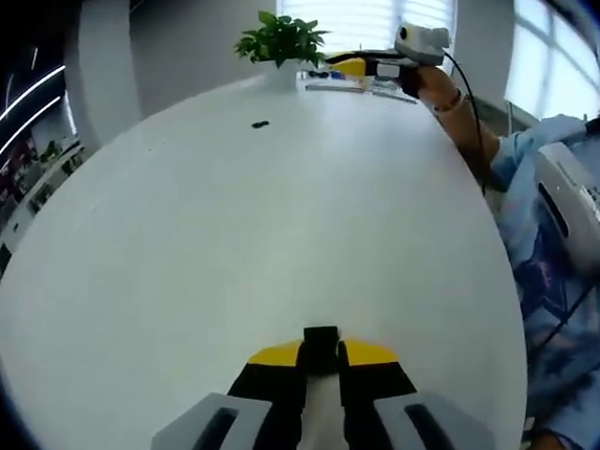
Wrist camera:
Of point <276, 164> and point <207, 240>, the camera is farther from point <276, 164>.
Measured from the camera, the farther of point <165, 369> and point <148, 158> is point <148, 158>.
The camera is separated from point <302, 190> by 8.9 in.
